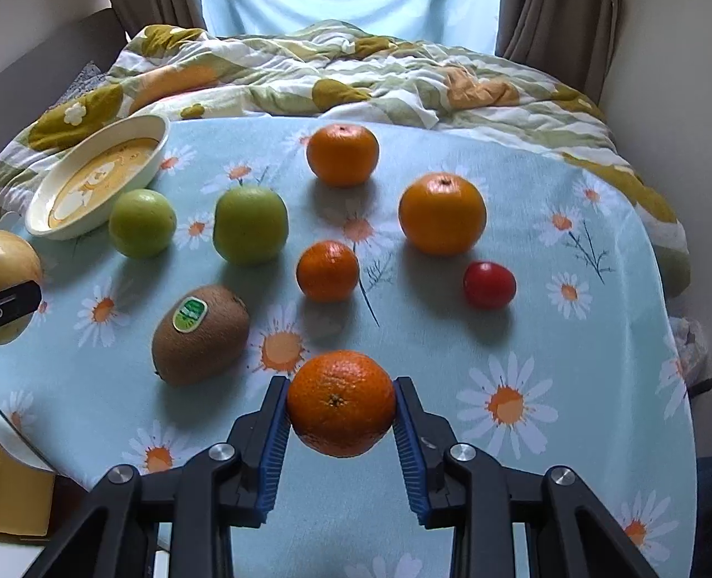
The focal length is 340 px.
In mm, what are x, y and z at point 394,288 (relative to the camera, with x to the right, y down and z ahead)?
(24, -1, 218)

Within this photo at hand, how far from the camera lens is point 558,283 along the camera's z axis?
21.9 centimetres

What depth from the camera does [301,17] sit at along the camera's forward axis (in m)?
1.151

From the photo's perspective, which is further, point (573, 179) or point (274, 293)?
point (573, 179)

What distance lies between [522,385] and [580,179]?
245 mm

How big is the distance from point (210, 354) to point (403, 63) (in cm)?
98.7

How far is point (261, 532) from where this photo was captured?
13.6 centimetres

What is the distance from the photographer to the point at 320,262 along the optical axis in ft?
0.628

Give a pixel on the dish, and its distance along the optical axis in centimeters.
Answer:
(59, 211), 27.6 centimeters

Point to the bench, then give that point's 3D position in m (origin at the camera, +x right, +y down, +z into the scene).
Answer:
[589, 345], at (0.159, 0.036, 0.191)

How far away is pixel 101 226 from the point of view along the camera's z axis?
26.4 centimetres

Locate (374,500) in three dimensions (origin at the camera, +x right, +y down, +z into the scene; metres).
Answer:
(0.011, 0.106, 0.148)

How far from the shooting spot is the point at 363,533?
0.138m

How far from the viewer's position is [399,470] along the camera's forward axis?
6.17 inches

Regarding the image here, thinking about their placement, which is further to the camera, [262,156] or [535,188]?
[262,156]

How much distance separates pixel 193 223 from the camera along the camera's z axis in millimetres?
256

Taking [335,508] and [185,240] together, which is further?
[185,240]

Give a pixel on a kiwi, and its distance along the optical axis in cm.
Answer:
(201, 334), 16.4 cm

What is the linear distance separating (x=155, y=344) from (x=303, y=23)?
1.586 m

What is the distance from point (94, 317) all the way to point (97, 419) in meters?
0.084

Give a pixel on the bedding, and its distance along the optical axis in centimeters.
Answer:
(366, 72), 83.1 centimeters

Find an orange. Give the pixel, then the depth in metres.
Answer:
[441, 212], 0.197 metres

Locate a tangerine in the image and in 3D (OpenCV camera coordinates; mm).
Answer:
(341,403), at (-4, 31, 89)
